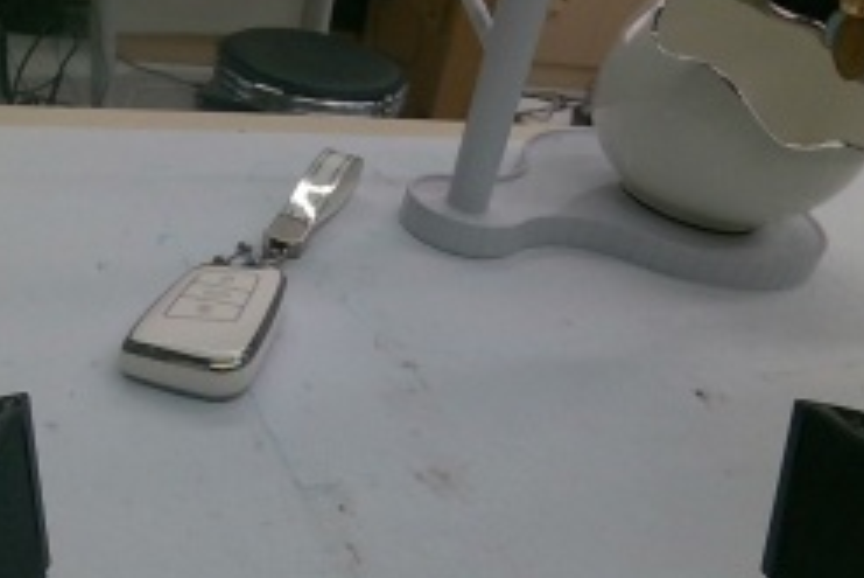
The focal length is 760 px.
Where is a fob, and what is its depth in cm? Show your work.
Position in the image: (197, 341)
Endpoints: (152, 305), (268, 344)
Apparent size = sqrt((268 - 152)^2 + (344 - 305)^2) = 122 px
Physical size ≈ 4.0 cm
Depth = focal length * physical size / apparent size = 760 * 4.0 / 122 = 24.9 cm
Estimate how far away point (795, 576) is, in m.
0.089
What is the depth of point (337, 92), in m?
1.146
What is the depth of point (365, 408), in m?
0.248
